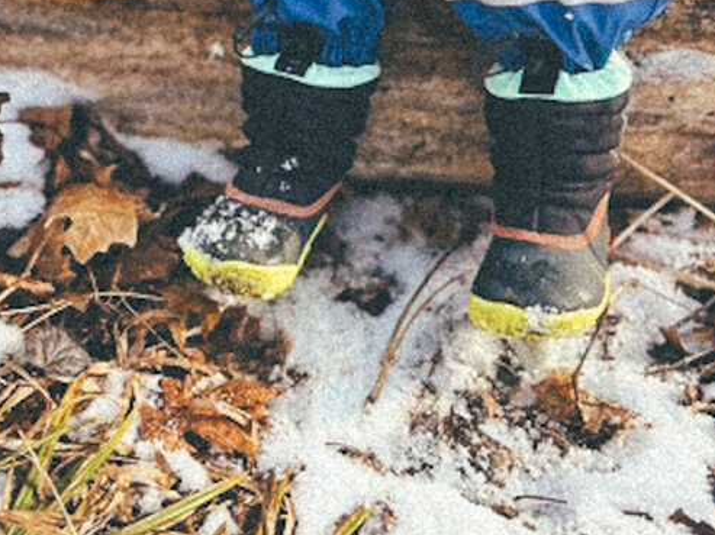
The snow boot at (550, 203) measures 7.5 centimeters across.
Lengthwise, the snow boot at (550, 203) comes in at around 17.1 centimeters.
